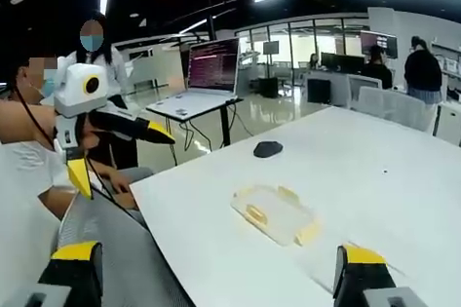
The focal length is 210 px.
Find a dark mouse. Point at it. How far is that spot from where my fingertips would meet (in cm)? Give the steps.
Where the fingertips would meet: at (232, 229), depth ≈ 12.8 cm
Dark mouse: at (267, 148), depth ≈ 64.9 cm
Forward = object depth - fingertip depth = 64.9 - 12.8 = 52.1 cm
Right of the fingertips ≈ 15.7 cm
Down from the fingertips ≈ -4.4 cm
Straight-line distance = sqrt(forward^2 + right^2 + down^2) = sqrt(52.1^2 + 15.7^2 + (-4.4)^2) = 54.6 cm
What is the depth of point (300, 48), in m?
4.691
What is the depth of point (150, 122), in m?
0.297
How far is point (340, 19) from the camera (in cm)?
370.1
